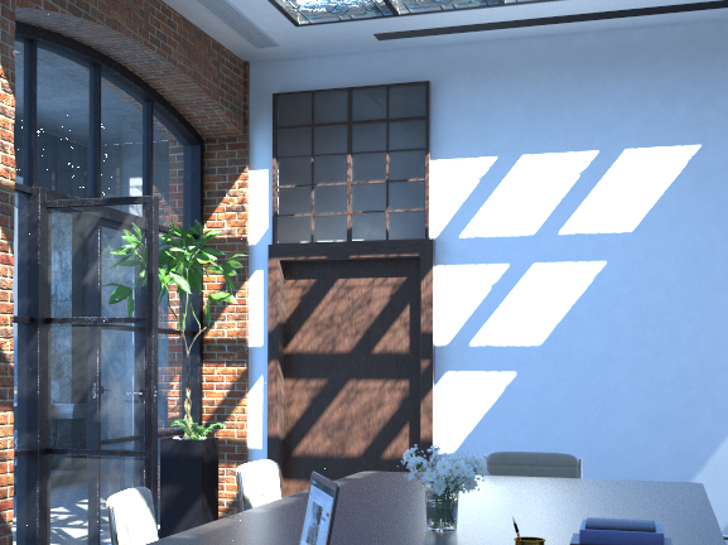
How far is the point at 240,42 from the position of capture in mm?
9068

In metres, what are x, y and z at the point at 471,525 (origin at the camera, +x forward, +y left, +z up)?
(4.13, -0.40, -0.94)

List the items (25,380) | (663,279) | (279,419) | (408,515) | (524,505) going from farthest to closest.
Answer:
(279,419) → (663,279) → (25,380) → (524,505) → (408,515)

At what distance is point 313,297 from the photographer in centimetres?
940

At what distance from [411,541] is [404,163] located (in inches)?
227

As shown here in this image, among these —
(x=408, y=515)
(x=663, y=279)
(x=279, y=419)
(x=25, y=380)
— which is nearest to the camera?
(x=408, y=515)

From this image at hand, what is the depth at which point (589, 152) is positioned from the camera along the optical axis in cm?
889

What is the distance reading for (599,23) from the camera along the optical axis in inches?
345

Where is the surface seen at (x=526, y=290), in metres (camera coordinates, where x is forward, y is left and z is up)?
(8.91, -1.27, -0.15)

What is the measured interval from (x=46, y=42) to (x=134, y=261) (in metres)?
1.55

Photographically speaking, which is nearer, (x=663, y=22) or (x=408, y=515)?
(x=408, y=515)

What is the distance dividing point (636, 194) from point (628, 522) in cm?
566

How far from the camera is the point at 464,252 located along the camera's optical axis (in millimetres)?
9058

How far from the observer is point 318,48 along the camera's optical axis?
929 cm

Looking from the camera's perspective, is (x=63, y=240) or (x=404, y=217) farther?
(x=404, y=217)

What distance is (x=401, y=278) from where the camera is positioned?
30.3ft

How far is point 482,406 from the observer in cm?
892

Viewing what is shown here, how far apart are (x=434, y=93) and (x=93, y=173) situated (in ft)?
9.55

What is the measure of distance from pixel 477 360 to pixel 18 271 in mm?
3772

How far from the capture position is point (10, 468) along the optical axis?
584 centimetres

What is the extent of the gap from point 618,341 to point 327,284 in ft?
7.83

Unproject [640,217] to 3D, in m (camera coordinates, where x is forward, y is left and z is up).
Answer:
(8.75, -2.09, 0.40)

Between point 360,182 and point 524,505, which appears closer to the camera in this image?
point 524,505
